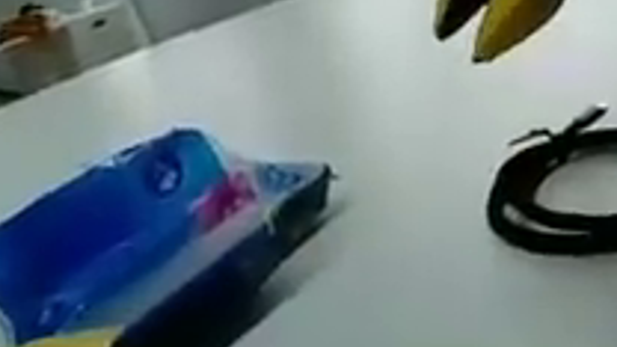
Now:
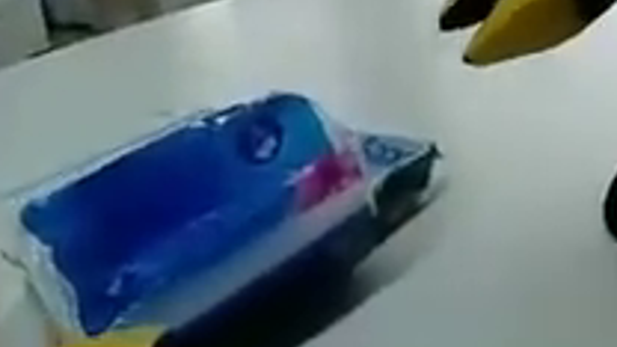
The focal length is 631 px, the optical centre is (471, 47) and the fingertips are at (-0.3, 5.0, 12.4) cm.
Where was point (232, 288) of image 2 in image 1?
[147, 307]
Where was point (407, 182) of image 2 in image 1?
[306, 203]
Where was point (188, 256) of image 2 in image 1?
[106, 282]
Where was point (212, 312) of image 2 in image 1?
[133, 330]
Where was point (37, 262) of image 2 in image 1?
out of view
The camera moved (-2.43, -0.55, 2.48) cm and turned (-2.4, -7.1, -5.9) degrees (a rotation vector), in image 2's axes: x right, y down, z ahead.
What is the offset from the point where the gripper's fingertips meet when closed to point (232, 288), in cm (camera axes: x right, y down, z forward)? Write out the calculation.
Same point in image 1: (147, 307)
Lens distortion: too large to triangulate
Depth ≈ 20.4 cm
Right of the camera ≈ -8.6 cm
Down from the camera ≈ 8.7 cm
From the fingertips = (right, down, depth) - fingertips = (-8.6, 8.7, 20.4) - (-0.3, 5.0, 12.4) = (-8.3, 3.7, 8.0) cm
Between the fingers? no
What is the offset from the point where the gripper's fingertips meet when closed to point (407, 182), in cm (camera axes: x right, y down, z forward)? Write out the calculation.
Same point in image 1: (306, 203)
Lens distortion: too large to triangulate
Depth ≈ 31.7 cm
Right of the camera = (x - centre x) × depth / focal length = (407 - 471) × 31.7 / 631 = -3.2 cm
Down from the camera = (y - centre y) × depth / focal length = (182 - 47) × 31.7 / 631 = 6.8 cm
From the fingertips = (right, down, depth) - fingertips = (-3.2, 6.8, 31.7) - (-0.3, 5.0, 12.4) = (-2.9, 1.8, 19.3) cm
Between the fingers? no
